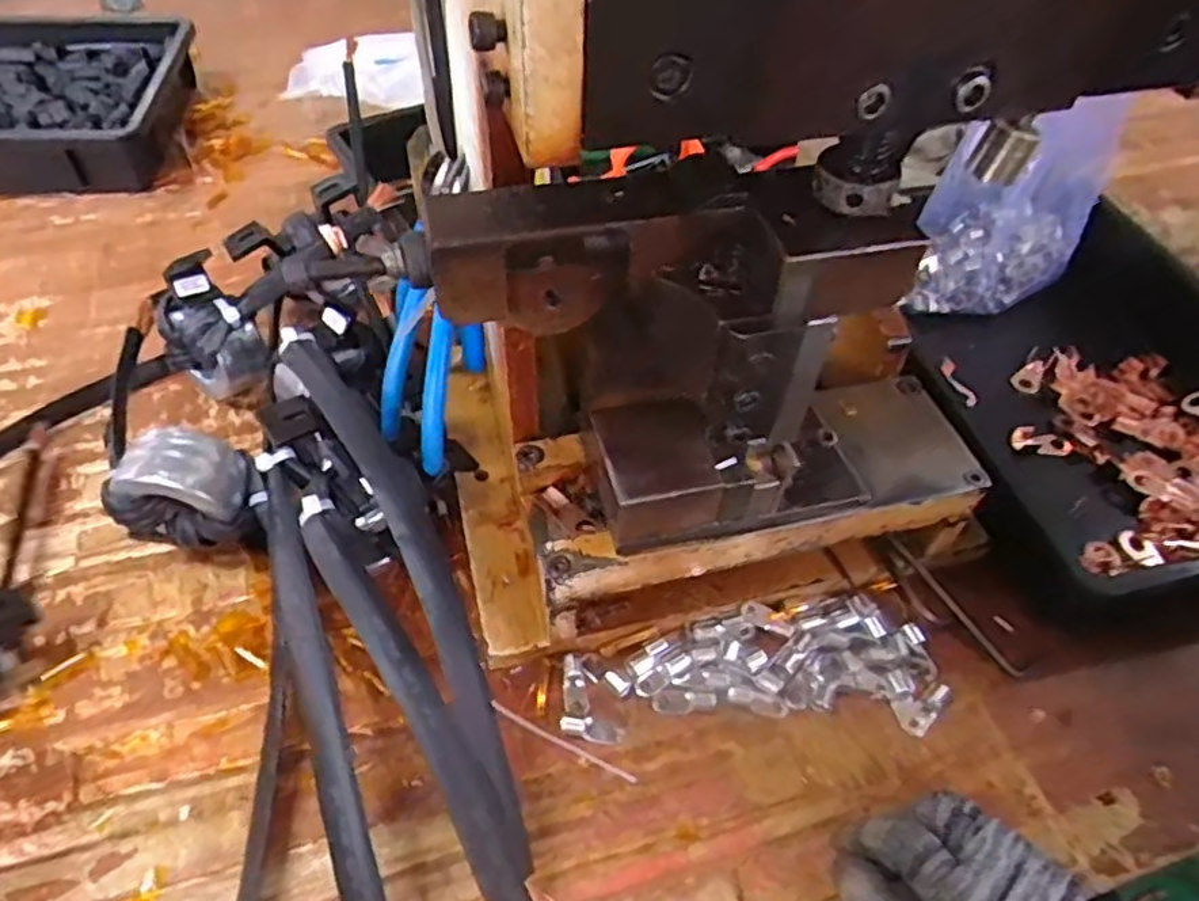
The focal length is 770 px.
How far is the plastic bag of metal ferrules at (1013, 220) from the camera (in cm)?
59.2
